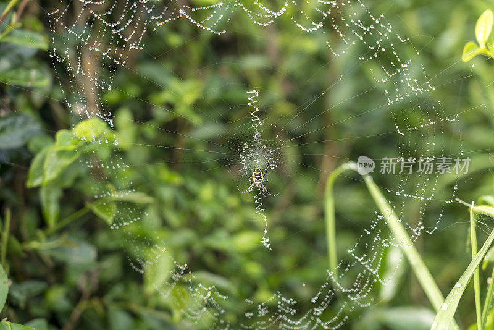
Tell me how far it is between the green leaf located at column 75, row 253 and pixel column 176, row 149. No need to be exact.

About 109mm

I want the one farther from the camera, the green grass blade located at column 406, row 245 or pixel column 286, row 194.

Pixel column 286, row 194

From the camera's point of view, which is nearer: the green leaf located at column 75, row 253 or pixel column 176, row 149?

The green leaf located at column 75, row 253

How far does the camera sit from pixel column 342, row 23? No need to be exact.

About 514mm

